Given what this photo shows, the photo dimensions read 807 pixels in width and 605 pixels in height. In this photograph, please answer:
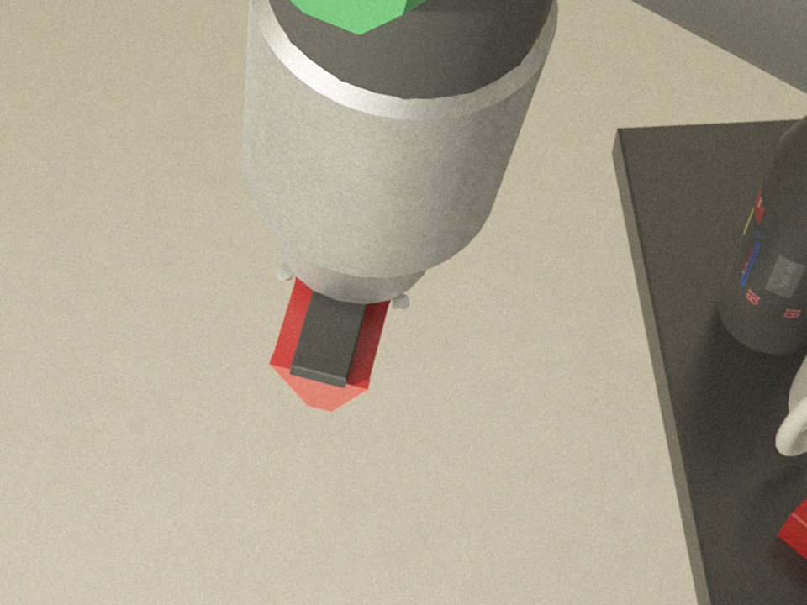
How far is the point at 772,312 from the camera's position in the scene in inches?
29.19

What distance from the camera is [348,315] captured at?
363 mm

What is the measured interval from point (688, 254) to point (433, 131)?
562mm

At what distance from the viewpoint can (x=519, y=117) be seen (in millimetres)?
293

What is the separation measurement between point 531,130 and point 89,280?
0.680m

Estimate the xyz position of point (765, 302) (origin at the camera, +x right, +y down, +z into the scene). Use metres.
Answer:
(0.197, 0.000, 0.738)

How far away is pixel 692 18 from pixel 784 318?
0.598 m

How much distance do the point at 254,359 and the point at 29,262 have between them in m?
0.356

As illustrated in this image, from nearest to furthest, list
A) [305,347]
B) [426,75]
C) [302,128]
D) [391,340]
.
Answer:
[426,75], [302,128], [305,347], [391,340]

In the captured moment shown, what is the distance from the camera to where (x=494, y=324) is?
1.837 meters

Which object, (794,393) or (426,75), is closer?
(426,75)

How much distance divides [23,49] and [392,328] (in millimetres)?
761

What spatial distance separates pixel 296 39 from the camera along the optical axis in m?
0.269

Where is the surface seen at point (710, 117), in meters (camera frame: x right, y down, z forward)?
(0.461, -0.278, 2.033)

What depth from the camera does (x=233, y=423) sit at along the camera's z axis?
1754 mm

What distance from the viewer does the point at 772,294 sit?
72.9 cm

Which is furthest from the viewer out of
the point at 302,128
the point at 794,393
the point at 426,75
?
the point at 794,393

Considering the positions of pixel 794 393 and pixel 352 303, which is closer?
pixel 352 303

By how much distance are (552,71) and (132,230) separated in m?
0.683

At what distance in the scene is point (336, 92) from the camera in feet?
0.883

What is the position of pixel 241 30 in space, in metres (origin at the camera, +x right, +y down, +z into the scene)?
(-0.253, -0.425, 2.118)

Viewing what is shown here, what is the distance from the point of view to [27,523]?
1678 millimetres
